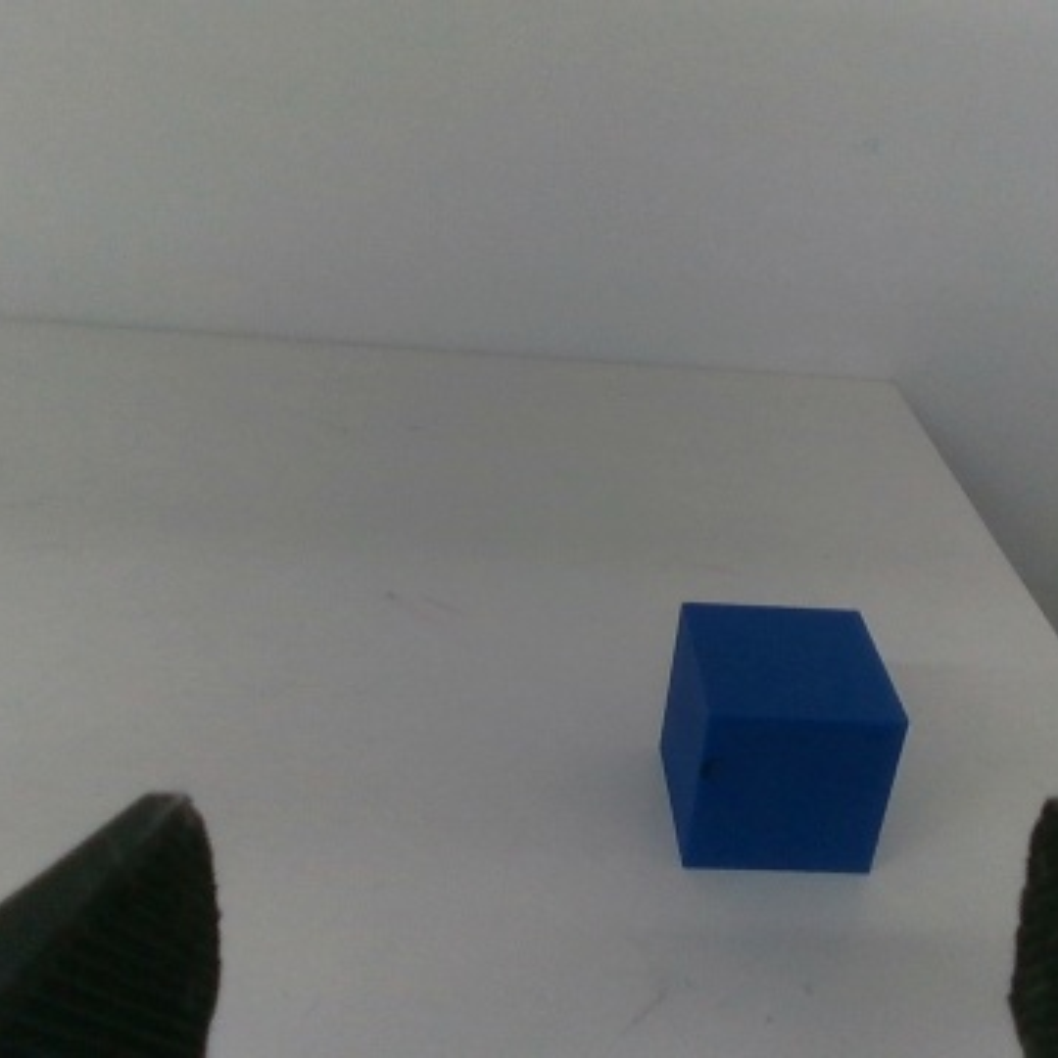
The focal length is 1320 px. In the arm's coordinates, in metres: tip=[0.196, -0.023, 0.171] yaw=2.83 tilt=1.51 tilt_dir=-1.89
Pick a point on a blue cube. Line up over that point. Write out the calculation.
Blue cube: pixel (783, 733)
Going straight down, the gripper lands: below the image
Error right in the image ≈ 0.055 m
Error up in the image ≈ 0.181 m
Image right, in the arm's axes = (cos(yaw), sin(yaw)) = (cos(2.83), sin(2.83)) = (-0.952, 0.307)
Image up, in the arm's axes = (-sin(yaw), cos(yaw)) = (-0.307, -0.952)
Move = error right × image right + error up × image up = 0.055 × (-0.952, 0.307) + 0.181 × (-0.307, -0.952) = (-0.108, -0.155) m
Goal = tip + move = (0.196, -0.023) + (-0.108, -0.155) = (0.088, -0.178) m
Distance to move = √((-0.108)² + (-0.155)²) = 0.189 m
Lined up to begin with (within 0.02 m)? 0.189 ≥ 0.02, so no
